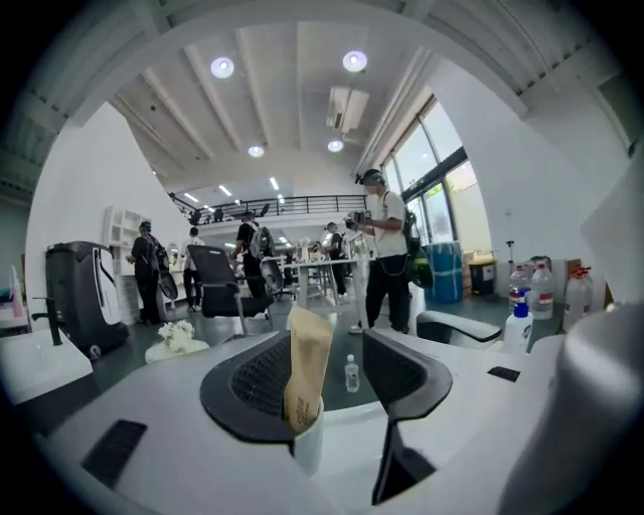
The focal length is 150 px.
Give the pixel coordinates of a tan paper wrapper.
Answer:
[305,367]

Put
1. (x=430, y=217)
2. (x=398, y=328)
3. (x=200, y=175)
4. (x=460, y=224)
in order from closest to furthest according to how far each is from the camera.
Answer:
(x=398, y=328) → (x=460, y=224) → (x=430, y=217) → (x=200, y=175)

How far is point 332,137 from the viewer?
14.678 ft

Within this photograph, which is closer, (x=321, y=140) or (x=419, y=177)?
(x=419, y=177)

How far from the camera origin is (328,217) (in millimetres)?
5358

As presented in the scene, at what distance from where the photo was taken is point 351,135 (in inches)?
167.78

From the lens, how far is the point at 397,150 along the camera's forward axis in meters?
3.833

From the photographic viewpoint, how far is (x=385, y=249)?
4.399ft

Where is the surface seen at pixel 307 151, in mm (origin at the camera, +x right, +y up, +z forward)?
(-650, 3913, 4954)

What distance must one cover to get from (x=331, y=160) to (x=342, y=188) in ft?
3.839

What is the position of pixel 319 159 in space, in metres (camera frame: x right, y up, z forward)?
(-0.203, 3.624, 5.080)

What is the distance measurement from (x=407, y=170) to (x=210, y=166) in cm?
663.0

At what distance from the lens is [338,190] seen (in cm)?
541.2

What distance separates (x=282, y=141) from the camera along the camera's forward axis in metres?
4.494

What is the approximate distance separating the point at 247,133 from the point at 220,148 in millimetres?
1197

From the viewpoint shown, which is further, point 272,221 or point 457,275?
point 272,221

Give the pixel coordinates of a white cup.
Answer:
[310,443]

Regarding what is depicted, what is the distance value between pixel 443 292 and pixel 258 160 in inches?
254.22

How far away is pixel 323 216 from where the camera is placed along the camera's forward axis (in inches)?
209.72
